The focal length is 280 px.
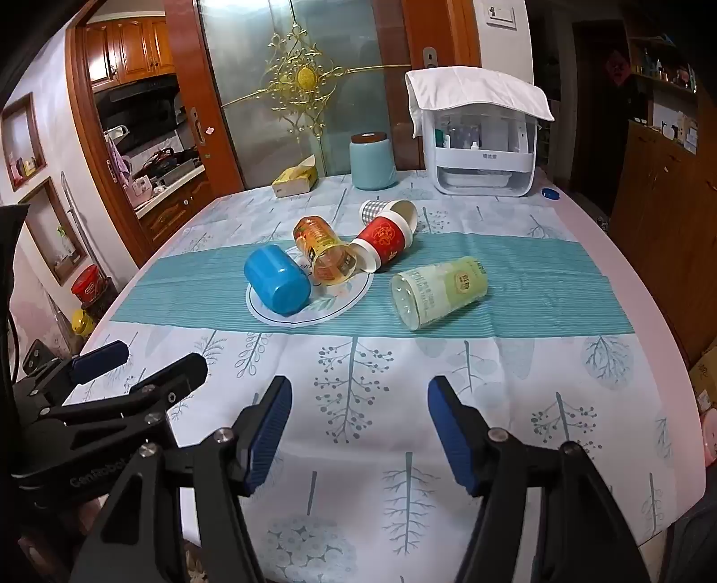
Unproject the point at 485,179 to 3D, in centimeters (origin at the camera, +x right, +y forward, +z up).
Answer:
(28.4, 52.4, 29.3)

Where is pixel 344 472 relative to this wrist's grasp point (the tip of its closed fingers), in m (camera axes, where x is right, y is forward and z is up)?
(-0.015, 0.082, -0.108)

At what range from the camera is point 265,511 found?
18.8 cm

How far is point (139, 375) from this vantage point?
31.4 cm

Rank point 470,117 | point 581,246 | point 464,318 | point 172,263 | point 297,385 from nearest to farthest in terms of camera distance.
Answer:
1. point 297,385
2. point 464,318
3. point 581,246
4. point 470,117
5. point 172,263

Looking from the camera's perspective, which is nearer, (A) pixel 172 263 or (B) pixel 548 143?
(A) pixel 172 263

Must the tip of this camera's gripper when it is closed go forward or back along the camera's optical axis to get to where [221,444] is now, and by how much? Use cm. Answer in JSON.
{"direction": "back", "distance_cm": 6.2}

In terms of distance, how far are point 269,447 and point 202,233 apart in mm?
713

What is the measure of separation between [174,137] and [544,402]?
2828mm

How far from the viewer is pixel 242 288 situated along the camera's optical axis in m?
0.422

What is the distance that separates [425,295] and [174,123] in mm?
2694

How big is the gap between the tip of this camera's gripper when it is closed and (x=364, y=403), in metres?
0.142

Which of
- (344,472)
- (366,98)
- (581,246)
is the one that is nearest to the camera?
(344,472)

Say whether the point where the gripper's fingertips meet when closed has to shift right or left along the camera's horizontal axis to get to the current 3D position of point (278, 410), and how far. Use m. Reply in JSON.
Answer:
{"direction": "left", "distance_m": 0.032}

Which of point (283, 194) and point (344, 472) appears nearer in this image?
point (344, 472)

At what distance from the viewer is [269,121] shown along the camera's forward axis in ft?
2.246

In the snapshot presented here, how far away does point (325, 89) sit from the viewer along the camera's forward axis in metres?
0.598

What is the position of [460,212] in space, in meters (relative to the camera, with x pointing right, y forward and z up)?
(0.203, 0.501, 0.193)

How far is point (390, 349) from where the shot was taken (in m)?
0.302

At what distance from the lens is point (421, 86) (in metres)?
0.391

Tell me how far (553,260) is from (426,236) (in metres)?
0.226

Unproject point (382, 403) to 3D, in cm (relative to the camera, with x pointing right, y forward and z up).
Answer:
(2.2, 25.7, -9.3)

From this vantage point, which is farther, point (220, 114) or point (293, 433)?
point (220, 114)

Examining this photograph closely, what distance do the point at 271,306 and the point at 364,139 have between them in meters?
0.466

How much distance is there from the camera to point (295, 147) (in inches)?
29.62

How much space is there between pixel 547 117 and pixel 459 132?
0.668ft

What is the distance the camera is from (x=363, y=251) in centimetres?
37.1
